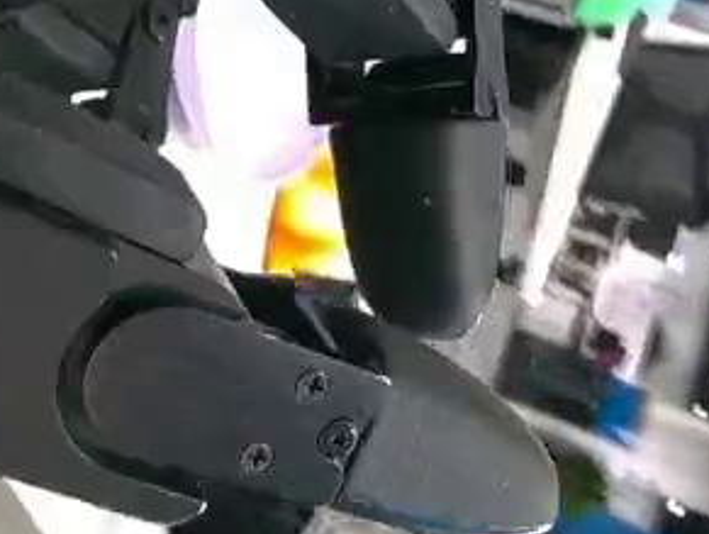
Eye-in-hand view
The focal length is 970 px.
Input: Guess how far point column 688, row 405 is from the lens.
Output: 5.91 m
Input: Seen from the camera, which is farther off, point column 688, row 186 or point column 252, row 101?
Output: point column 688, row 186
Input: What's the distance between point column 590, row 449 and point column 644, row 201?
Output: 4.17 m
Input: Range to point column 227, row 147?
Output: 0.39 m
Input: Please tell me the depth of point column 644, row 201 as seen from the camera.
Output: 2.23 m
Input: Along the viewing direction, how far away is point column 590, row 449?
Output: 6.12 m
